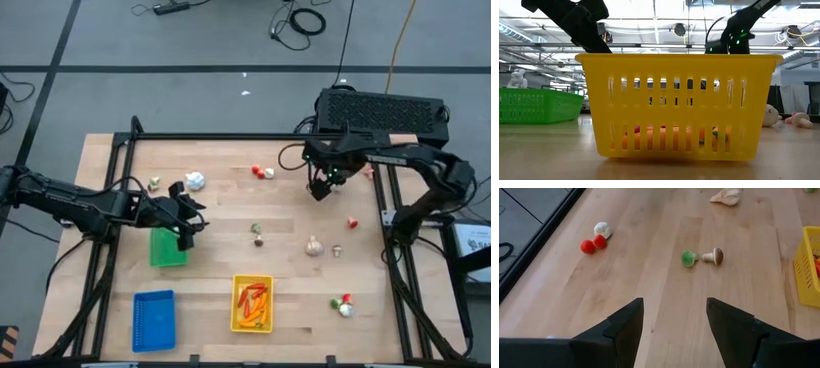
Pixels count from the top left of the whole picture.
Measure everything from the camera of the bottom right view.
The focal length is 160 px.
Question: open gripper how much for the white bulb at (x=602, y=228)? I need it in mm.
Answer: approximately 34 mm

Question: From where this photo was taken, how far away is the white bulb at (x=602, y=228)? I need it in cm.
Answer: approximately 34.8 cm

